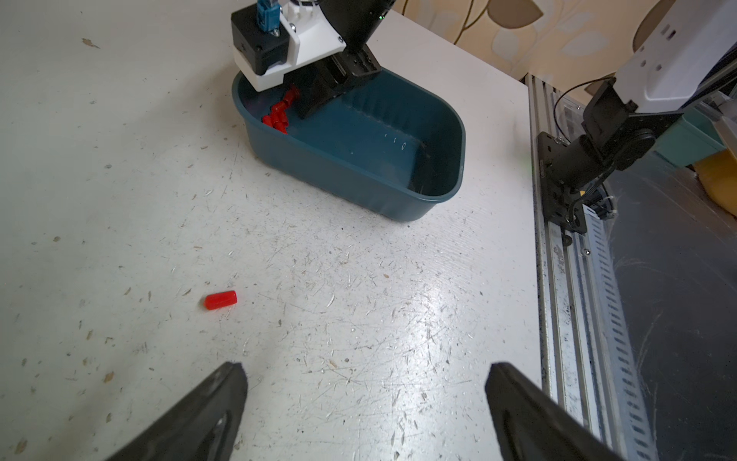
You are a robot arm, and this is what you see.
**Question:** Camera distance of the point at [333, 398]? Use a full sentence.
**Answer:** The point at [333, 398] lies at roughly 208 mm from the camera.

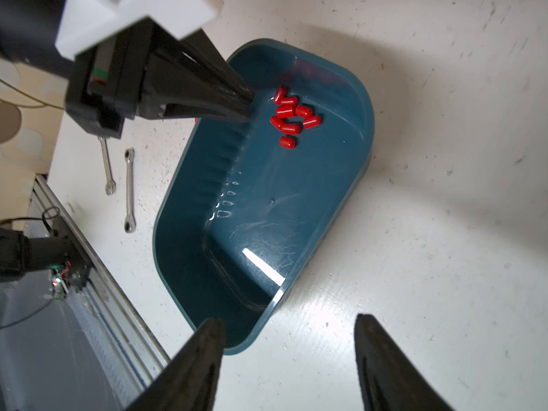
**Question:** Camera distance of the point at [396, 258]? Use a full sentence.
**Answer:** The point at [396, 258] lies at roughly 189 mm from the camera.

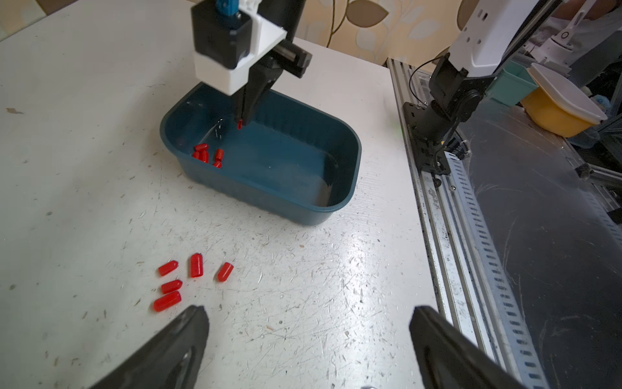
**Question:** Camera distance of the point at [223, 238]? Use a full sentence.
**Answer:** The point at [223, 238] lies at roughly 264 mm from the camera.

